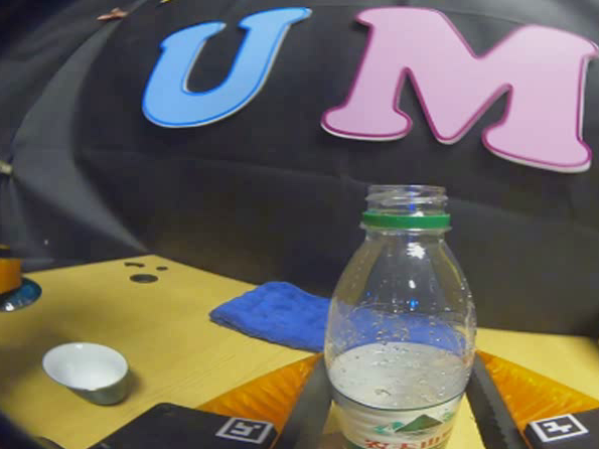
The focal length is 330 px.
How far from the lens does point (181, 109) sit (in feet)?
2.169

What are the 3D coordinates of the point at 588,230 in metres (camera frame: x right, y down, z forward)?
(0.500, -0.007, 0.422)

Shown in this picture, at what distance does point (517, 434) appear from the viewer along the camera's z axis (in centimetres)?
6.2

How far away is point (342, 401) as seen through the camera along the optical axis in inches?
4.55

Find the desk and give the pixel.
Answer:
(184, 344)

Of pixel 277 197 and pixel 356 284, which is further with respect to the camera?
pixel 277 197

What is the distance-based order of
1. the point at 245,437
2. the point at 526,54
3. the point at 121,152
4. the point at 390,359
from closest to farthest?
the point at 245,437, the point at 390,359, the point at 526,54, the point at 121,152

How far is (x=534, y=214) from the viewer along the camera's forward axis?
1.516 feet

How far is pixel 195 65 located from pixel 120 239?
1.518 feet

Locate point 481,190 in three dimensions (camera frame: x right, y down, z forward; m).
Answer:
(0.299, -0.073, 0.493)

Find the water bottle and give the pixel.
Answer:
(401, 344)

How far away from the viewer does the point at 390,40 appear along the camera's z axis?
19.72 inches

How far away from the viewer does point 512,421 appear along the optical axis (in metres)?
0.069

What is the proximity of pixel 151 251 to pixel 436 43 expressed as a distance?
75.4 centimetres

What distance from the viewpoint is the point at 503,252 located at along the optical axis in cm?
49.5

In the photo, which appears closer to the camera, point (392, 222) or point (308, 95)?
point (392, 222)

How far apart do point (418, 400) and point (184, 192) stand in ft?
2.261

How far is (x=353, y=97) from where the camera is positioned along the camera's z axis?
54.4 cm

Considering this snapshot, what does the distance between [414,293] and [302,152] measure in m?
0.520
